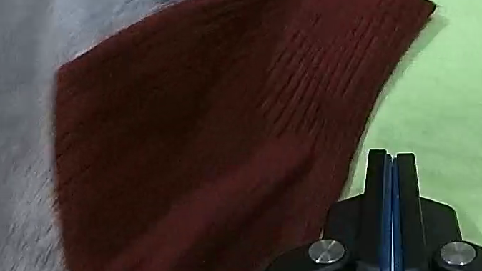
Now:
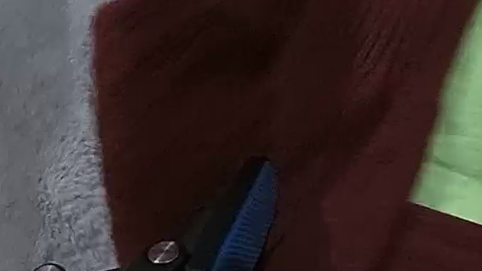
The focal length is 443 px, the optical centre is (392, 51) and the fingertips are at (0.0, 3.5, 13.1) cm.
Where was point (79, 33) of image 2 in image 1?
[45, 83]
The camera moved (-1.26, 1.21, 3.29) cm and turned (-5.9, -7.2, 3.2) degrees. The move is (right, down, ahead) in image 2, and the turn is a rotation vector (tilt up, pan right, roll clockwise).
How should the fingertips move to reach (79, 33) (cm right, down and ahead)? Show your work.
Same point in image 1: (45, 83)
Lens distortion: too large to triangulate
Depth by eye ≈ 15.4 cm
Right of the camera ≈ -13.3 cm
Down from the camera ≈ -0.8 cm
From the fingertips = (right, down, depth) - fingertips = (-13.3, -0.8, 15.4) - (0.0, 3.5, 13.1) = (-13.3, -4.3, 2.3) cm
If I closed now, would that point be between the fingertips? no
